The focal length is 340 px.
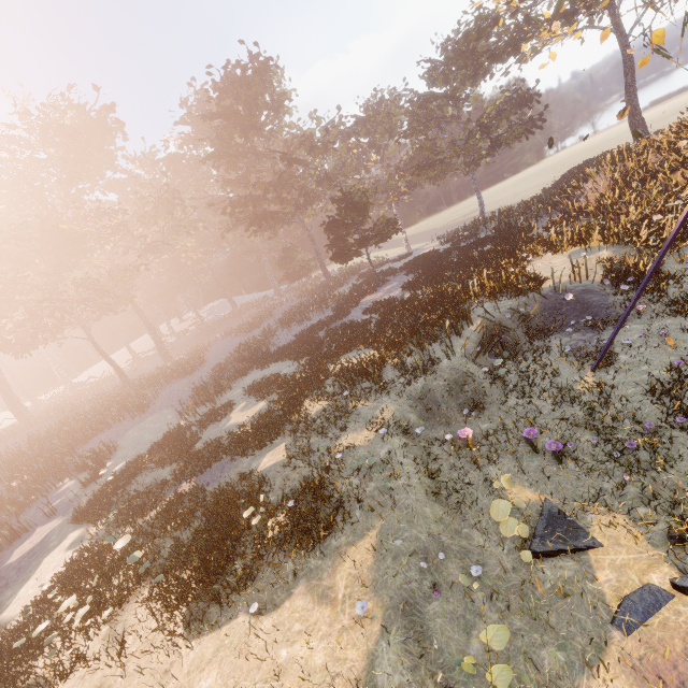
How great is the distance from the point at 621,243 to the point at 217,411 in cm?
2296

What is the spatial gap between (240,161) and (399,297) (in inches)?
1360

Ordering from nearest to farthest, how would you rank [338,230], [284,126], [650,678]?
[650,678], [338,230], [284,126]

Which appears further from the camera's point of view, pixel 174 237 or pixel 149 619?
pixel 174 237

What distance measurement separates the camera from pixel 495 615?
6371 mm

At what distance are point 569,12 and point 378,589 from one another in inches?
1616

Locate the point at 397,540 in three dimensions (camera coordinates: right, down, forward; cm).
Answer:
(115, 423, 742)

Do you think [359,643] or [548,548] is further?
[548,548]

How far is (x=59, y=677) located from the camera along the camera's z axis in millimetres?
8352

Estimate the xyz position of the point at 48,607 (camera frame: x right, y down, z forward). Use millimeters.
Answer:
(-9510, 8505, 11086)

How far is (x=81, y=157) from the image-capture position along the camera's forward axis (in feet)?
142

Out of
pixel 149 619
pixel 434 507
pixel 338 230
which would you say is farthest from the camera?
pixel 338 230

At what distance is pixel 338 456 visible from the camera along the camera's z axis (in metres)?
10.7

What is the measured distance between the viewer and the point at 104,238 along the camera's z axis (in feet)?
136

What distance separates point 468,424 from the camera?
1134 cm

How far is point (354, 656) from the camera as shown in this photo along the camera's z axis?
19.4 ft

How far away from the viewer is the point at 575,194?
24266mm

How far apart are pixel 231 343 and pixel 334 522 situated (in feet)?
131

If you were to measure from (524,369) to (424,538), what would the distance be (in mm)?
7748

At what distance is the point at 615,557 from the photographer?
6.26 m

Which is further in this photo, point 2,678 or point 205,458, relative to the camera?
point 205,458

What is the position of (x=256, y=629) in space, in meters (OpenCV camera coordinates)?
(-1.82, 5.91, 7.13)

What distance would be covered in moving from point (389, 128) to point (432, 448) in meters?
47.1
